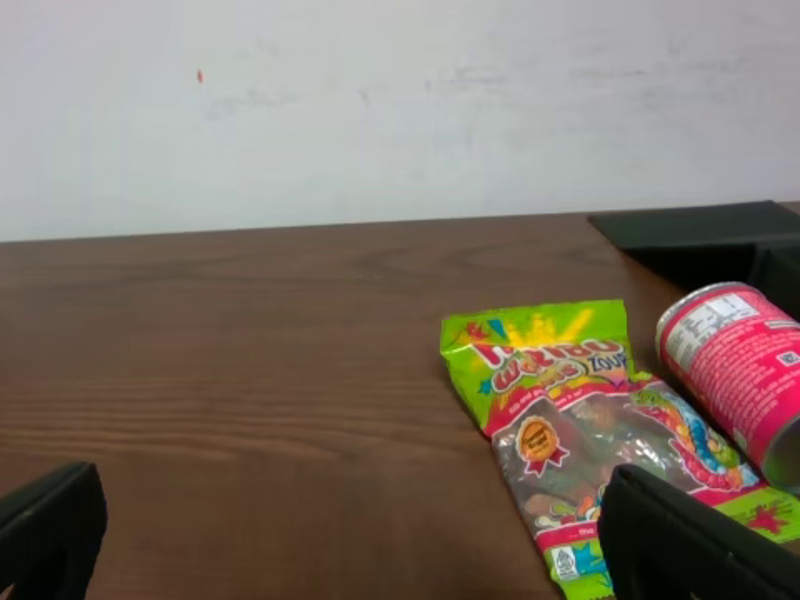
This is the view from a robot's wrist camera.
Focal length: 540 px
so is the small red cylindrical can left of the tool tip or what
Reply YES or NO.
NO
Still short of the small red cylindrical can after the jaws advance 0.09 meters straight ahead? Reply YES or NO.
YES
